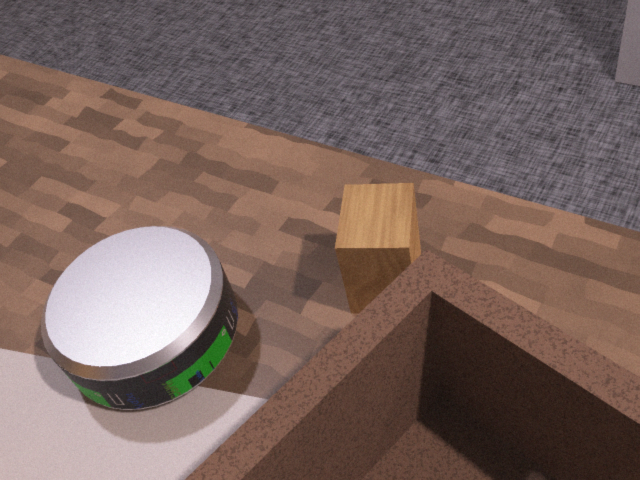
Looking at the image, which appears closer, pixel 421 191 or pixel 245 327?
pixel 245 327

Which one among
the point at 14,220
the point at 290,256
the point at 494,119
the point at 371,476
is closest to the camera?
the point at 371,476

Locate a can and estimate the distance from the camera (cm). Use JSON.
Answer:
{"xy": [141, 317], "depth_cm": 30.5}

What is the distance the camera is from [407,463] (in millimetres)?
276

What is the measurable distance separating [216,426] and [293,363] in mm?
43

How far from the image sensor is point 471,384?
264mm

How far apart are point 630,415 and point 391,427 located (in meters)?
0.10

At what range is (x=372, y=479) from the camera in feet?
0.90

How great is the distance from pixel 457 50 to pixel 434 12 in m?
0.17

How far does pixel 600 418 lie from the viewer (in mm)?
211

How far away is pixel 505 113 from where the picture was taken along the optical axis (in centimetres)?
146.0

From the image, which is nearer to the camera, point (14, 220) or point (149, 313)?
point (149, 313)

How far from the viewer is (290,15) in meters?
1.85

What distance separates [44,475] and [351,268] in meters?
0.16

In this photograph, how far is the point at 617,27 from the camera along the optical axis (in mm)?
1579

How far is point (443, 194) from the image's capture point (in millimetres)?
369

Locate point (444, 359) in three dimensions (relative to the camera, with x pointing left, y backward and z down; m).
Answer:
(-0.047, -0.268, 0.045)

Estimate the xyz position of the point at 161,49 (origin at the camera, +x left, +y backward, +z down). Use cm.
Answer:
(41.7, -185.4, -50.1)
